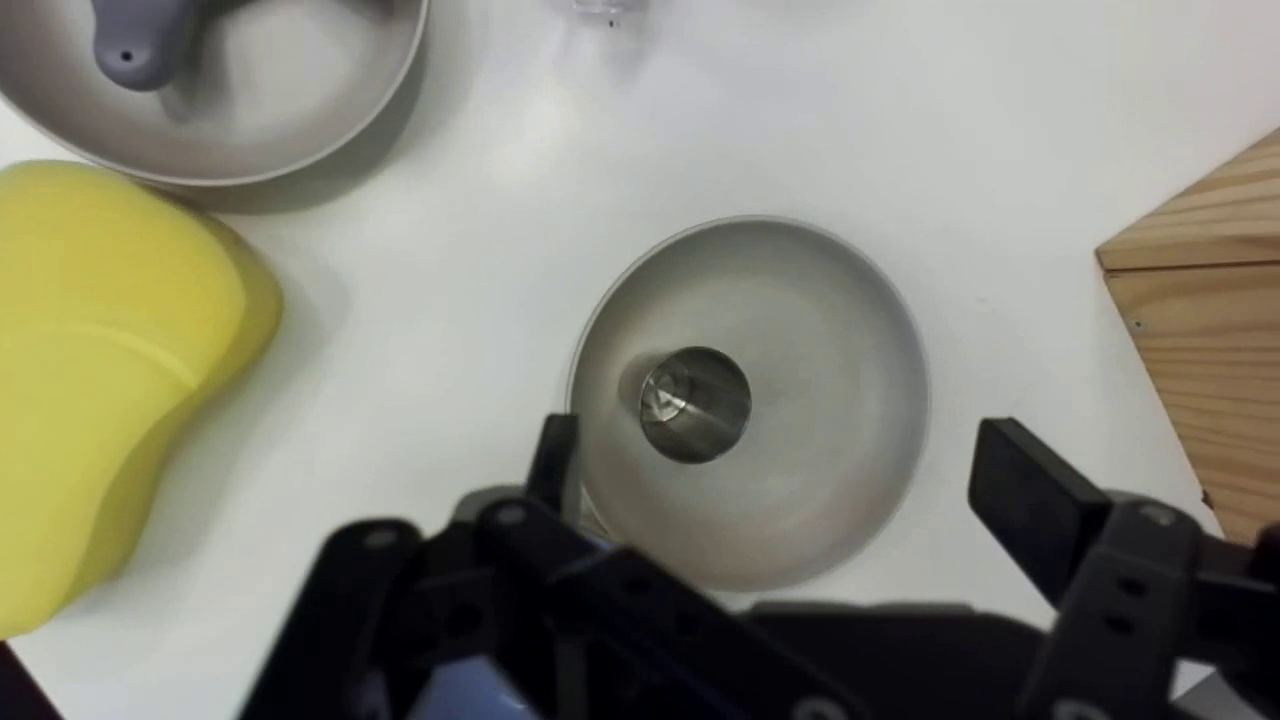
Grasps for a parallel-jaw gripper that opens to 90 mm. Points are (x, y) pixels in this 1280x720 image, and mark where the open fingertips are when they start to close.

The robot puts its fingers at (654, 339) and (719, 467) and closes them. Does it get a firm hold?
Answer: Yes

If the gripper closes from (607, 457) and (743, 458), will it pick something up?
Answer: No

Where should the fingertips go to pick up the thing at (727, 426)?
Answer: [[617, 397], [757, 408]]

